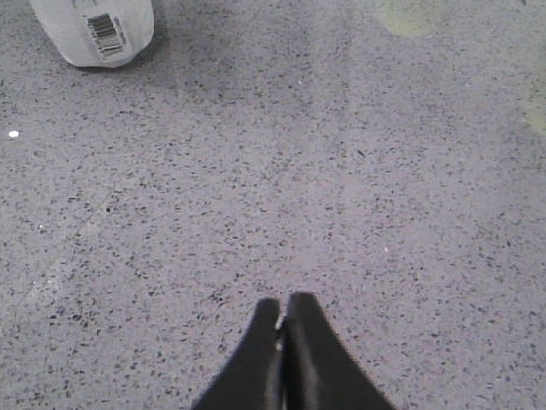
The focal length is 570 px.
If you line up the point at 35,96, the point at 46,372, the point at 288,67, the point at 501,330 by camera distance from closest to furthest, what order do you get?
the point at 46,372 → the point at 501,330 → the point at 35,96 → the point at 288,67

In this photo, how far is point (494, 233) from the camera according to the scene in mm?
311

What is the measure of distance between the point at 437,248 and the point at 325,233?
0.197ft

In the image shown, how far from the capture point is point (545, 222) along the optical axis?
0.32 m

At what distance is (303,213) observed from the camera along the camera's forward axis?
31.6cm

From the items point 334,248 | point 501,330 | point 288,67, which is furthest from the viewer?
point 288,67

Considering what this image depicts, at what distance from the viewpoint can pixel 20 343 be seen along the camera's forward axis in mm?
259

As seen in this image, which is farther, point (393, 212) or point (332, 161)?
point (332, 161)

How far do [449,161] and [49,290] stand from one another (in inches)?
9.30

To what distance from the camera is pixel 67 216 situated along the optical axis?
1.012 feet

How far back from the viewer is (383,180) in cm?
33.5

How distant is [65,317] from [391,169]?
0.20 m

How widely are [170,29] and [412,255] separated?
0.859ft

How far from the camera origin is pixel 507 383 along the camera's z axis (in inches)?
9.96

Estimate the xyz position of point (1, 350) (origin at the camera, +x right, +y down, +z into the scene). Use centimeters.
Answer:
(-11.8, 6.3, 25.6)

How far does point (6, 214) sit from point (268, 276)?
0.472ft

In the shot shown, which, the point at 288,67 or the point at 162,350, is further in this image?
the point at 288,67

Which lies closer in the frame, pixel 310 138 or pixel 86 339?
pixel 86 339

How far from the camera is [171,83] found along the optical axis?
0.39m

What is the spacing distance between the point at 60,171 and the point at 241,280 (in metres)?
0.13

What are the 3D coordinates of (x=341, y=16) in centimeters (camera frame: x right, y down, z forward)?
(5.6, -15.4, 46.1)

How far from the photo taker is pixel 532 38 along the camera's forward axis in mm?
449

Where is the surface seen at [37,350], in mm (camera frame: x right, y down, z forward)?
(-103, 63, 256)
